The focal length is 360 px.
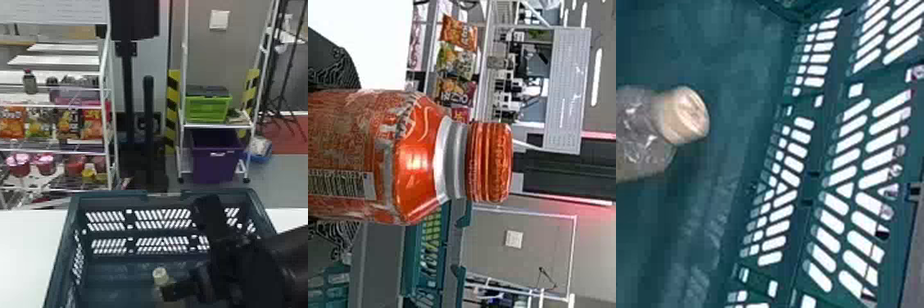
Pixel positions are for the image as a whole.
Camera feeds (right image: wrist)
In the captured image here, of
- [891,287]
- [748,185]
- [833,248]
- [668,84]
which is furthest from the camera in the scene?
[748,185]

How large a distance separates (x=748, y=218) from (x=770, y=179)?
1.88 inches

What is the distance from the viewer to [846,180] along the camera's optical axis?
0.27 meters

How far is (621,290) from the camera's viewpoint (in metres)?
0.32

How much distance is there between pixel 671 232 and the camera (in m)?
0.34

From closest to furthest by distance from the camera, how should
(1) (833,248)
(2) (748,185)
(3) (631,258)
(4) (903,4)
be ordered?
(1) (833,248)
(4) (903,4)
(3) (631,258)
(2) (748,185)

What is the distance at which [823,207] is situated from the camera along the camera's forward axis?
0.933ft

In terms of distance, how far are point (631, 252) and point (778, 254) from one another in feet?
0.45

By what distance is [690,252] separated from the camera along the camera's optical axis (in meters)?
0.35

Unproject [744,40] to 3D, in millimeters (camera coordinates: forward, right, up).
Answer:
(402, -29, 126)

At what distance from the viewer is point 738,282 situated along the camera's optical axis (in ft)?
1.14

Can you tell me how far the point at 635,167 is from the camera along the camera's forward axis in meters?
0.23

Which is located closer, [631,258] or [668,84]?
[631,258]

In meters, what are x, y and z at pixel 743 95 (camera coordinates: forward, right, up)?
(0.396, -0.030, 0.064)

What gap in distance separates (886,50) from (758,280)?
21.7 cm

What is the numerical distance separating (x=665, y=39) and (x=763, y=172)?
6.62 inches

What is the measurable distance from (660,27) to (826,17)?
0.17 meters

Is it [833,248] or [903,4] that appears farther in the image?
[903,4]

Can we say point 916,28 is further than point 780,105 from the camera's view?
No

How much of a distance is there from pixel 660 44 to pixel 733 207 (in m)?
0.18

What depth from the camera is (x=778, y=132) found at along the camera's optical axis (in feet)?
1.26

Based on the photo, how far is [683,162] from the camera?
0.36 m

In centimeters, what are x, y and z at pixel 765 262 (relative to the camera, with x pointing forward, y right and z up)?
(32.1, -0.5, -9.6)
